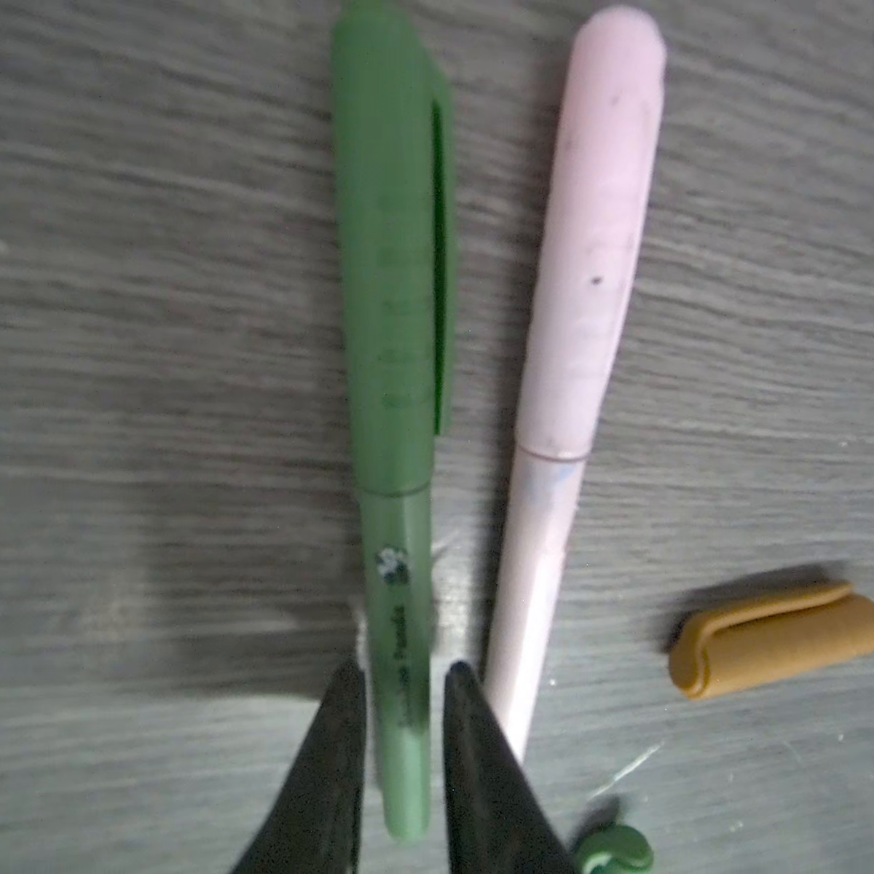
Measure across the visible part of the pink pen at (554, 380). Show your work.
True size ≈ 1.3 cm
Opposite edges: (523, 376), (605, 388)
Size in the image = √((605 − 523)² + (388 − 376)²) = 83 px
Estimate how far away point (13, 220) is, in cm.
6.2
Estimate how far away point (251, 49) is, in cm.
6.3
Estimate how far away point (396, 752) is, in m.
0.092
